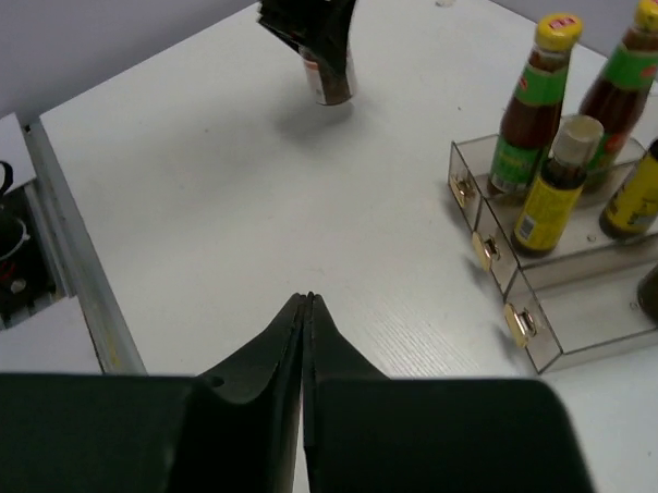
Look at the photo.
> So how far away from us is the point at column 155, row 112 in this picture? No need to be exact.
Roughly 67 cm.
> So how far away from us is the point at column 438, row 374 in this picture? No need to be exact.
Roughly 39 cm.
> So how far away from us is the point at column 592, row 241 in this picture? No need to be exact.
Roughly 44 cm.
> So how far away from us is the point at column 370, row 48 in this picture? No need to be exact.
Roughly 67 cm.
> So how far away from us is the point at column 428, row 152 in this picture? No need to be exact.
Roughly 54 cm.
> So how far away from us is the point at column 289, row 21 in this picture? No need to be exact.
Roughly 45 cm.
